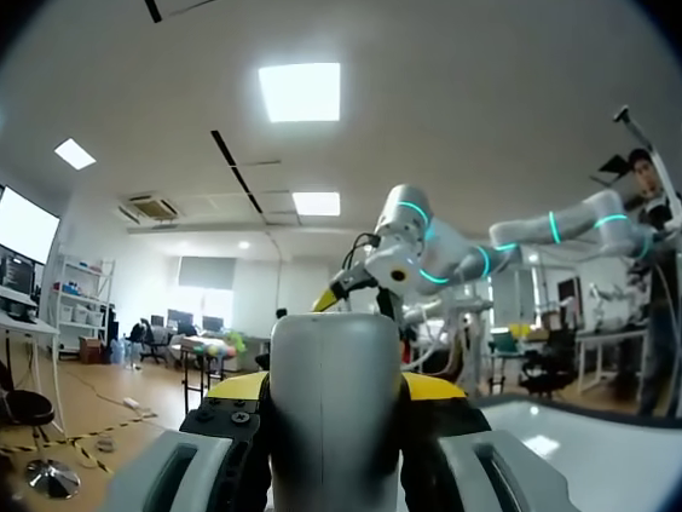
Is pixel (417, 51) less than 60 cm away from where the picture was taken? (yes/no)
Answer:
No.
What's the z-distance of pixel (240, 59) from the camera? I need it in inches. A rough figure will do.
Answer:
Approximately 51 in.
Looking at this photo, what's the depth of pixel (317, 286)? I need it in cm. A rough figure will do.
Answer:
Approximately 481 cm.
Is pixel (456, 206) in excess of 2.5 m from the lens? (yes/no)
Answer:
Yes.
